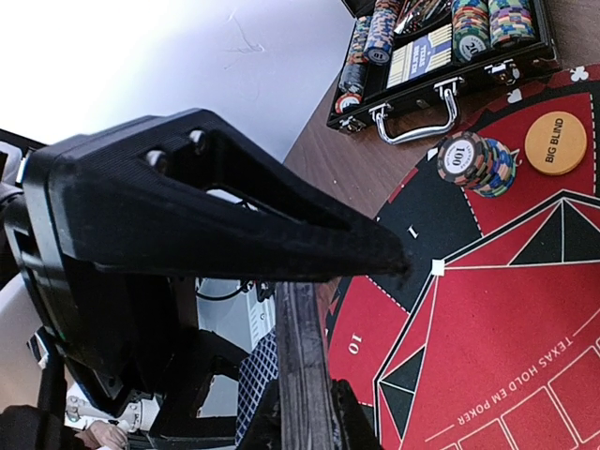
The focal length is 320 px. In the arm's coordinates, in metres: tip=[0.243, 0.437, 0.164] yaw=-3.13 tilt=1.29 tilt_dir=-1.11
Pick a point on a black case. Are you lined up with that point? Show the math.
Black case: at (490, 69)
Going straight down, the gripper lands at: (501, 382)
Gap right in the image ~ 0.094 m, ignoring height (the point only appears left of the landing spot because of the viewpoint)
Gap up in the image ~ 0.206 m
Image right, in the arm's axes = (cos(yaw), sin(yaw)) = (cos(-3.13), sin(-3.13)) = (-1.000, -0.012)
Image up, in the arm's axes = (-sin(yaw), cos(yaw)) = (0.012, -1.000)
Move = gap right * image right + gap up * image up = 0.094 * (-1.000, -0.012) + 0.206 * (0.012, -1.000) = (-0.092, -0.207) m
New position = tip + move = (0.243, 0.437) + (-0.092, -0.207) = (0.151, 0.230) m
Length of the move = sqrt((-0.092)**2 + (-0.207)**2) = 0.227 m
Lined up (within 0.02 m)? 0.227 >= 0.02, so no
